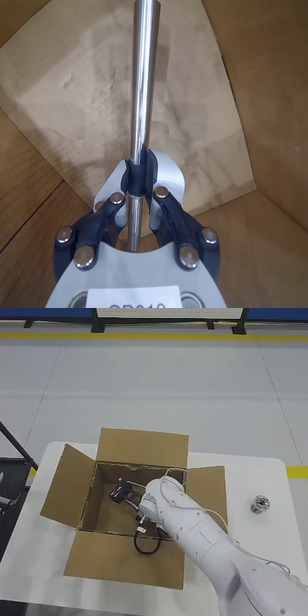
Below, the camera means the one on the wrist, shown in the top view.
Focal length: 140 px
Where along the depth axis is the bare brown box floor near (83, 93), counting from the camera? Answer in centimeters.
The bare brown box floor near (83, 93) sits about 13.9 centimeters away.

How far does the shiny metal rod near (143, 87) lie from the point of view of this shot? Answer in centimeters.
I'd say 9.3 centimeters.

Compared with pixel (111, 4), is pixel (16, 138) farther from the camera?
yes

